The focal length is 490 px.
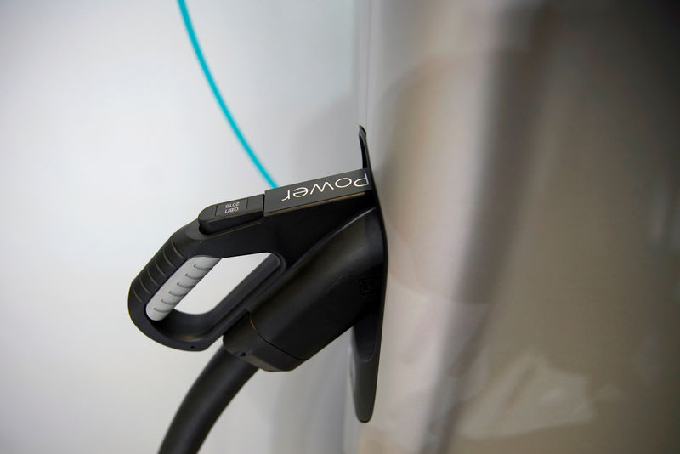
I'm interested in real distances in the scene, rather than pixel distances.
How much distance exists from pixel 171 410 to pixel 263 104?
0.38 meters

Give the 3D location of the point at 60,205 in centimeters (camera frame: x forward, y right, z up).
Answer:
(50, -28, 2)

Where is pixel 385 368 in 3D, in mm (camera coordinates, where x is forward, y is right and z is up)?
(261, 24, -76)

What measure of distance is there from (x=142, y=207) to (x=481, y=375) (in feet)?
1.29

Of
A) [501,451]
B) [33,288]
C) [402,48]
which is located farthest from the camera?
[33,288]

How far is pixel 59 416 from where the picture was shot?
0.60 m

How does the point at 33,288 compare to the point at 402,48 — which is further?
the point at 33,288

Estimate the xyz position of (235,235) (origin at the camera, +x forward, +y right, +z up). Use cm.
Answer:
(29, -6, 0)

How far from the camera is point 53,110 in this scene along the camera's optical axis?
1.53 feet

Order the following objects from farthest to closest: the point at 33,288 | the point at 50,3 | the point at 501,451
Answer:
the point at 33,288, the point at 50,3, the point at 501,451

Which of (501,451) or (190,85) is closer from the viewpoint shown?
(501,451)

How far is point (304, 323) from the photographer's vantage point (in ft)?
0.98

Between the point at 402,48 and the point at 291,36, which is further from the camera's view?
the point at 291,36

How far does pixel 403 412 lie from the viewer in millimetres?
263

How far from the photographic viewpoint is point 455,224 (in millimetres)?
203

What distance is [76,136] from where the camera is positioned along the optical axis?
18.6 inches

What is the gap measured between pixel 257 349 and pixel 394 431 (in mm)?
102

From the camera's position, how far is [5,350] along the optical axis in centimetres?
57

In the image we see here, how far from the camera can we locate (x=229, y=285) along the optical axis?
1.77 feet

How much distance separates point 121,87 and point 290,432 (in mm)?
439

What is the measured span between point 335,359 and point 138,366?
231 mm

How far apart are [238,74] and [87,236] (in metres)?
0.23

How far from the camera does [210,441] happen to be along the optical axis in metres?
0.60
